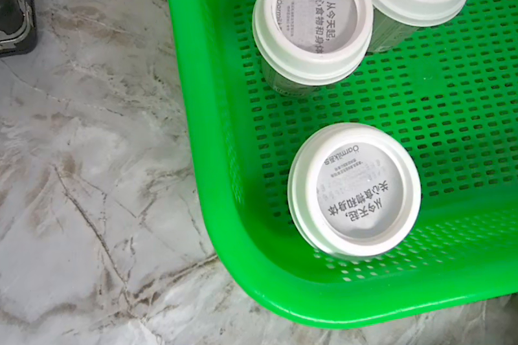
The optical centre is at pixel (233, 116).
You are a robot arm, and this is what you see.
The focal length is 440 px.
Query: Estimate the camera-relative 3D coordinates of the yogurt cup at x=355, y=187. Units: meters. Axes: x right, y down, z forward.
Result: (0.069, 0.028, 0.238)
